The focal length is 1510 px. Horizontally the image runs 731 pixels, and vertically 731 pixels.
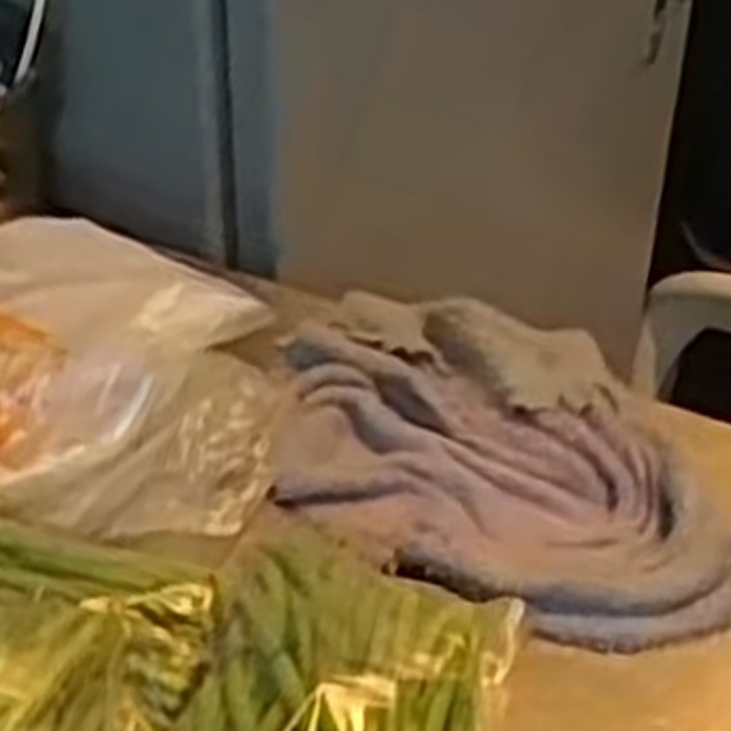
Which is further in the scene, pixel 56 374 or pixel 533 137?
pixel 533 137

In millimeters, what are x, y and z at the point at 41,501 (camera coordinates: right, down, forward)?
(-124, 52, 586)

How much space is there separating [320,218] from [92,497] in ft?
2.402

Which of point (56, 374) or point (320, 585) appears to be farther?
point (56, 374)

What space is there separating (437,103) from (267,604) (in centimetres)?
70.4

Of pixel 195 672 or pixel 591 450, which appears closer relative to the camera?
pixel 195 672

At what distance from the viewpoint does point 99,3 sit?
0.820m

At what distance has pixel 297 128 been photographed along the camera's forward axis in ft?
3.876

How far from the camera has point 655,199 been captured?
4.255 feet

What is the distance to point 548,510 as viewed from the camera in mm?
625

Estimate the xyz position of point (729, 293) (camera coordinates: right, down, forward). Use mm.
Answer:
(318, -63, 1314)

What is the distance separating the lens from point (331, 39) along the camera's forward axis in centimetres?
106.8

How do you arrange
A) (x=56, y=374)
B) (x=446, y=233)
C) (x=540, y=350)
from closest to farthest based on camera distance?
1. (x=56, y=374)
2. (x=540, y=350)
3. (x=446, y=233)

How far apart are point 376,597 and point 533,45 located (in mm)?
664

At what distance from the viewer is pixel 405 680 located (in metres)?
0.483

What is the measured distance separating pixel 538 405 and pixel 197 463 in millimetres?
152

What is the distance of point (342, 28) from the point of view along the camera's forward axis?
1.057 m

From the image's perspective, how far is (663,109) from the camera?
46.42 inches

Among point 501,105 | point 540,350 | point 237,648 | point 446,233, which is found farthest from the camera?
point 446,233

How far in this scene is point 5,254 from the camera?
654 mm

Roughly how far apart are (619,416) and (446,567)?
0.110 metres

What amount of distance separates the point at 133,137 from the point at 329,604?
339mm

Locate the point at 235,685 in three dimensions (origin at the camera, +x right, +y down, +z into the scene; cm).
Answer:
(-4.1, 10.2, 48.0)
